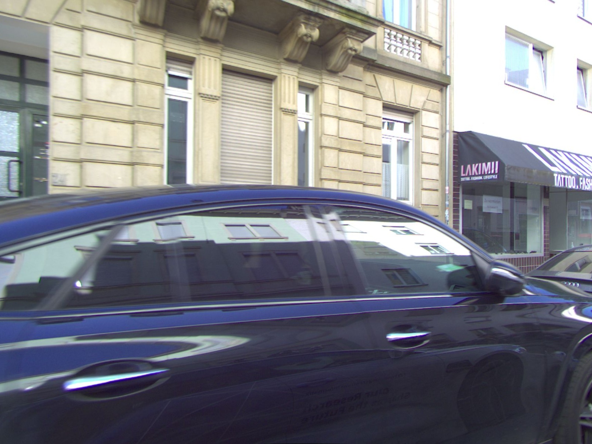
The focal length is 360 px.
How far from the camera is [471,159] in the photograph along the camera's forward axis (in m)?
8.30

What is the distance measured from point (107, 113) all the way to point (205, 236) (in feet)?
15.2

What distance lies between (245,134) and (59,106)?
8.61 feet

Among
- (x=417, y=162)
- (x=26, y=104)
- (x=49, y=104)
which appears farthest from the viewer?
(x=417, y=162)

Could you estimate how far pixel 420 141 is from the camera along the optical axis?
8.09 m

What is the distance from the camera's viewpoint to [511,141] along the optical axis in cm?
893

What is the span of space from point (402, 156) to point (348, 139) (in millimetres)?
2258

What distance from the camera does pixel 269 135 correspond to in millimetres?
6484

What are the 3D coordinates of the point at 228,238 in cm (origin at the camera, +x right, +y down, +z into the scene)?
(-26, 6, 143)

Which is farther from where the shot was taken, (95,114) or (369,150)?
(369,150)

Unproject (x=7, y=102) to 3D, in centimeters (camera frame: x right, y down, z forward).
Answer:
(-443, -176, 576)

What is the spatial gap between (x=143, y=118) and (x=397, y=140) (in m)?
5.84

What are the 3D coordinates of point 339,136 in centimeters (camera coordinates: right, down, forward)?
(82, -155, 688)

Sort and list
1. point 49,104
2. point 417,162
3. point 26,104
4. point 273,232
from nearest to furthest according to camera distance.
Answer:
point 273,232 → point 49,104 → point 26,104 → point 417,162

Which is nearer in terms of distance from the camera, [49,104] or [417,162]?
[49,104]

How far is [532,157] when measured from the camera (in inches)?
339

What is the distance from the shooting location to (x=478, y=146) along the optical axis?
321 inches

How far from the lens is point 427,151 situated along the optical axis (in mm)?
8269

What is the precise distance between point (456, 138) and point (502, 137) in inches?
55.1

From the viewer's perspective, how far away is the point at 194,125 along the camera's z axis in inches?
226

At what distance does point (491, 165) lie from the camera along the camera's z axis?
7.88 metres

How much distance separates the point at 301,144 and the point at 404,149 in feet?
8.09

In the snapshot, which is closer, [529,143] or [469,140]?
[469,140]
